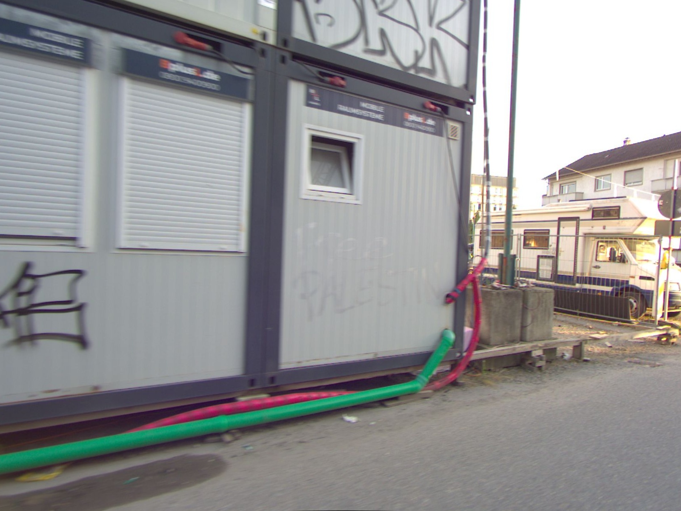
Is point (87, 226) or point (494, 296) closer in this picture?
point (87, 226)

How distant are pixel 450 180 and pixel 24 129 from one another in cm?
375

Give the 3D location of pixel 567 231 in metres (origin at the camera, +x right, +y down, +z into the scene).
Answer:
(6.44, -0.67, 11.80)

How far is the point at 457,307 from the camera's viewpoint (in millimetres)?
4787

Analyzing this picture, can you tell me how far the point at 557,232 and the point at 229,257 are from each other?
9.47m

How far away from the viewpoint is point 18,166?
2.72 m

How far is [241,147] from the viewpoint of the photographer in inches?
135

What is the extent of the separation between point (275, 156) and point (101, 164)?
4.28ft

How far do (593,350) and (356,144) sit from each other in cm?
540

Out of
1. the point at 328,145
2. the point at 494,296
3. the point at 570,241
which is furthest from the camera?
the point at 570,241

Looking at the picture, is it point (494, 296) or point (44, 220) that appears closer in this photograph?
point (44, 220)

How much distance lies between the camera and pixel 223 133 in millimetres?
3364

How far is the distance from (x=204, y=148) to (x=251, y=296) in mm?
1195

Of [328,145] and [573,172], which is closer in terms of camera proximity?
[328,145]

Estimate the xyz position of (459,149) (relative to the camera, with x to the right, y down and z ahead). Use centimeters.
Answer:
(138, -119, 487)

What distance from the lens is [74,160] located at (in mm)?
2875

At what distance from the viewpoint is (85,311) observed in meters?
2.96

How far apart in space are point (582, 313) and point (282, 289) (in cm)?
901

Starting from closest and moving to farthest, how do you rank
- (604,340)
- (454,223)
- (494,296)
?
(454,223), (494,296), (604,340)

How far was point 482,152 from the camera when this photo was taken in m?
5.54

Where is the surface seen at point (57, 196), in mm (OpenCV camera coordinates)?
(-1891, -381, 2831)

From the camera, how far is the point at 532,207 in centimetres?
1275

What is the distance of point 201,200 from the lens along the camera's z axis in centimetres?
331
